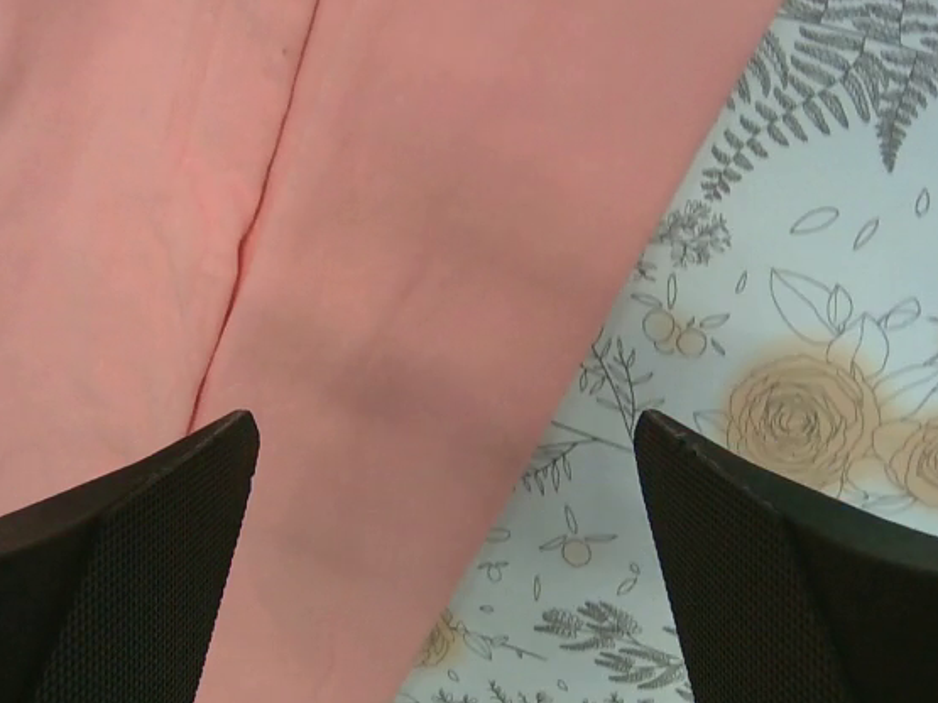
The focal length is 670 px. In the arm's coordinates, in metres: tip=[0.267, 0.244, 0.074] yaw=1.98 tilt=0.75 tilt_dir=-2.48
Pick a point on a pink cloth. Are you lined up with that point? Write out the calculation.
Pink cloth: pixel (338, 183)
Where the gripper would land if lowered straight down: (490, 376)
Offset right in the image ≈ -0.048 m
Offset up in the image ≈ 0.059 m
Image right, in the arm's axes = (cos(yaw), sin(yaw)) = (cos(1.98), sin(1.98)) = (-0.398, 0.917)
Image up, in the arm's axes = (-sin(yaw), cos(yaw)) = (-0.917, -0.398)
Move = offset right * image right + offset up * image up = -0.048 * (-0.398, 0.917) + 0.059 * (-0.917, -0.398) = (-0.035, -0.067) m
Target = tip + move = (0.267, 0.244) + (-0.035, -0.067) = (0.232, 0.177) m
Distance to move = sqrt((-0.035)^2 + (-0.067)^2) = 0.076 m
Lined up (within 0.02 m)? 0.076 >= 0.02, so no
